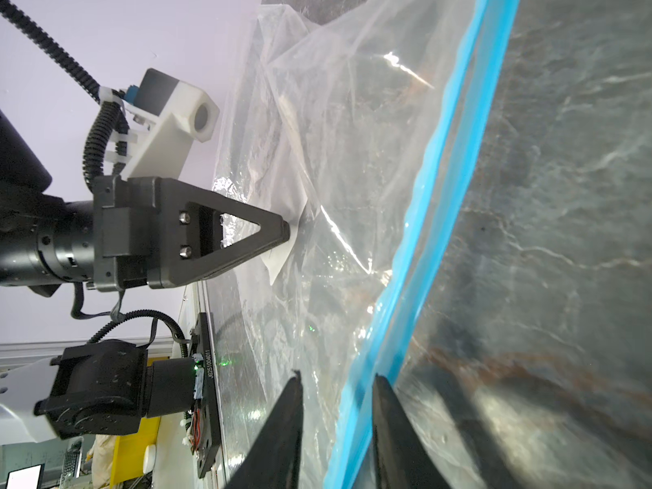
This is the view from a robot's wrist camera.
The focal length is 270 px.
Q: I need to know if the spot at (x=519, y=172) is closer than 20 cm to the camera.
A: Yes
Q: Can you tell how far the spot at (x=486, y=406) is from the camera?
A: 8.6 cm
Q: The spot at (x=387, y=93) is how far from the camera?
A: 13.7 cm
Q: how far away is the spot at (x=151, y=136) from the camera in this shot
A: 19.5 cm
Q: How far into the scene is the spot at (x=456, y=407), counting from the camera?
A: 9.4 cm
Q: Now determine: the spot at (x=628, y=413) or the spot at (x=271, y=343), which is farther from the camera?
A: The spot at (x=271, y=343)
